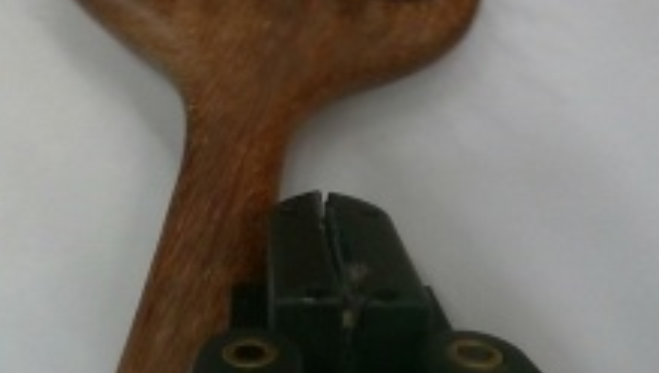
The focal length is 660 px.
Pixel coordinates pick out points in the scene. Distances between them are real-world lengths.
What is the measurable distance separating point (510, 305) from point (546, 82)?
47 millimetres

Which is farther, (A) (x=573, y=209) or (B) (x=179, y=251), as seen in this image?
(A) (x=573, y=209)

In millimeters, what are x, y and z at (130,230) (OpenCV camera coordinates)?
(-35, 8, 113)

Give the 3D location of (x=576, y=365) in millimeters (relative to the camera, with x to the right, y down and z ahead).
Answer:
(44, 32, 121)

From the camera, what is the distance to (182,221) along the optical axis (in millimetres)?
91

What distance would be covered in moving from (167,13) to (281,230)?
0.125ft

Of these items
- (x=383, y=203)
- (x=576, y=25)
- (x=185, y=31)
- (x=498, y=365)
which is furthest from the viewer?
(x=576, y=25)

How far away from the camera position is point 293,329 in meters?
0.076

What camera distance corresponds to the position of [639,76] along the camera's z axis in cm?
14.3

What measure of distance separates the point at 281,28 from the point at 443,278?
0.054 meters

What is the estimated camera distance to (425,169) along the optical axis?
0.128 metres

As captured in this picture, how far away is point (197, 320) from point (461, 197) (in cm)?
6.1

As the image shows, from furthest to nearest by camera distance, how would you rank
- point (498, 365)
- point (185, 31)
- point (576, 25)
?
point (576, 25)
point (185, 31)
point (498, 365)

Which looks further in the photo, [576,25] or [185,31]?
[576,25]

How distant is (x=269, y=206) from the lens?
0.317 ft

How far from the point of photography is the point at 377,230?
0.090 metres

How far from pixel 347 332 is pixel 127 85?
0.231 ft

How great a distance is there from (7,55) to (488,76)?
94 millimetres

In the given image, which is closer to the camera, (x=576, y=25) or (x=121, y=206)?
(x=121, y=206)

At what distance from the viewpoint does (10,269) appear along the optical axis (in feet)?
0.351

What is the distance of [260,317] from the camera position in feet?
0.285

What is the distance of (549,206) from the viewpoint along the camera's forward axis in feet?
0.427

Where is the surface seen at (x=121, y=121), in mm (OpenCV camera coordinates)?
(-39, -12, 119)
